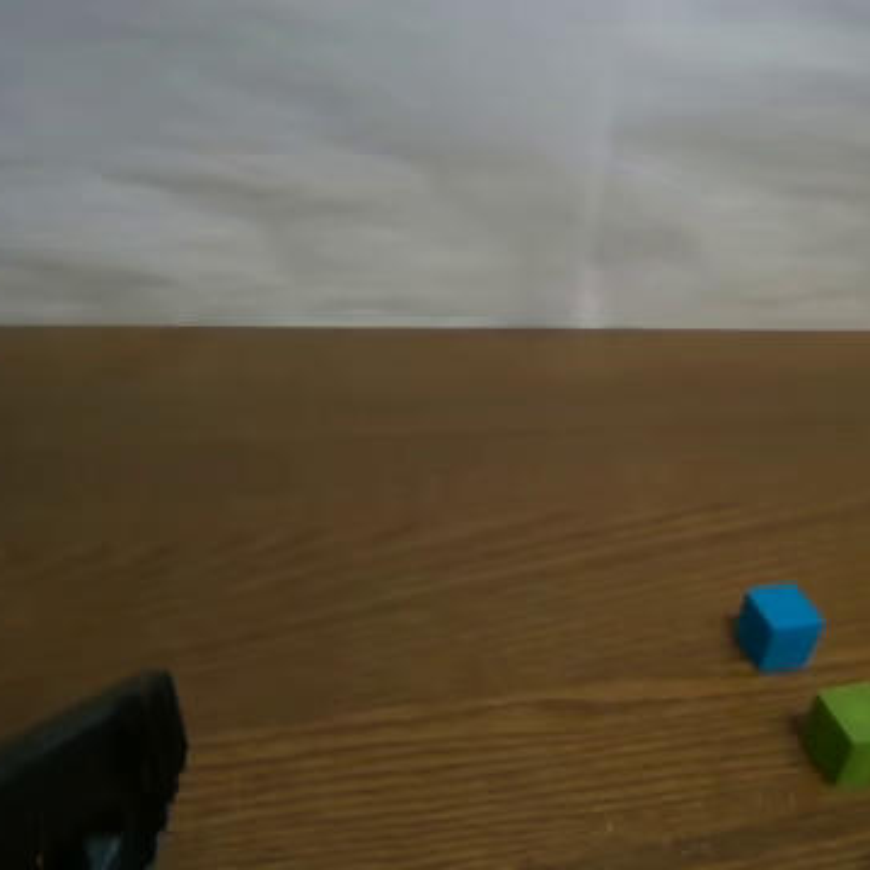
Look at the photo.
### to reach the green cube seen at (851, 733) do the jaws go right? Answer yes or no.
yes

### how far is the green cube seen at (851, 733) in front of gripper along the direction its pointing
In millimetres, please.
154 mm

